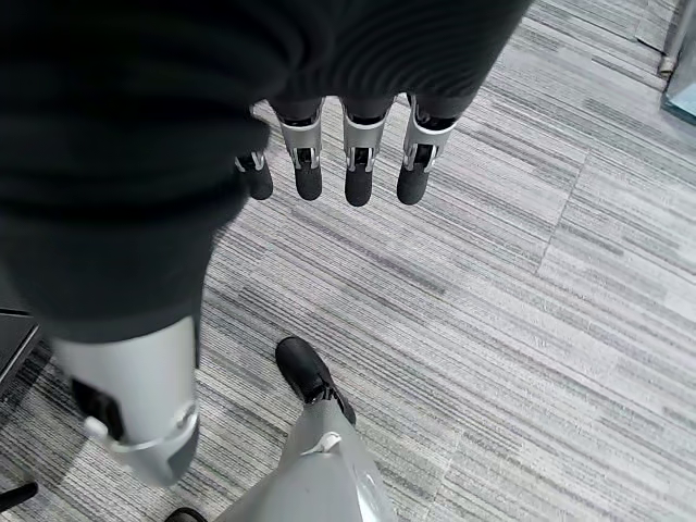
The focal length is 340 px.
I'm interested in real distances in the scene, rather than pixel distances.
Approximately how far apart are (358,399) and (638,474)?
1.564 ft

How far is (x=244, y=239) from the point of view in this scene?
66.5cm

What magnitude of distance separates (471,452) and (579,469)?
0.580ft

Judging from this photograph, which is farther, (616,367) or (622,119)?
(622,119)

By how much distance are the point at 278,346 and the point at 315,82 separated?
1.827ft

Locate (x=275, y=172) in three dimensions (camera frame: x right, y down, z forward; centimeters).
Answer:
(-11.5, -21.4, 69.7)

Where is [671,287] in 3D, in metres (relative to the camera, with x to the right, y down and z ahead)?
(0.622, 0.018, 0.627)

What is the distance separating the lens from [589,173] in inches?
26.76

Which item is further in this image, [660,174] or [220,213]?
[660,174]

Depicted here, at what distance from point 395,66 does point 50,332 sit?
8.6 cm

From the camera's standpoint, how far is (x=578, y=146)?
2.273 feet

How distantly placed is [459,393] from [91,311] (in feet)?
2.047

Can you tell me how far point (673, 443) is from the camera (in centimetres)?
57.0

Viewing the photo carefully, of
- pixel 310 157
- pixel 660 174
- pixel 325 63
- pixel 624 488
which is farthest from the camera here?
pixel 660 174

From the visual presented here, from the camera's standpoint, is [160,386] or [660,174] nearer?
[160,386]

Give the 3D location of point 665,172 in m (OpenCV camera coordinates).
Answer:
(0.659, -0.209, 0.676)

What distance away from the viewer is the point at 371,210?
2.207 ft

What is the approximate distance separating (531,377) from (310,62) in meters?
0.672

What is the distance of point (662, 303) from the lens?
0.621 m

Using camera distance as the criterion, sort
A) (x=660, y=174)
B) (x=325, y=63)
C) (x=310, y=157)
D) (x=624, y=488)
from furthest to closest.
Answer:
(x=660, y=174), (x=624, y=488), (x=310, y=157), (x=325, y=63)

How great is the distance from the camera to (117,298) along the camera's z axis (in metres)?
0.064

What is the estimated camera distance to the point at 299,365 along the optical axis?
1.876ft

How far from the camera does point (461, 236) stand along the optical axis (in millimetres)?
657
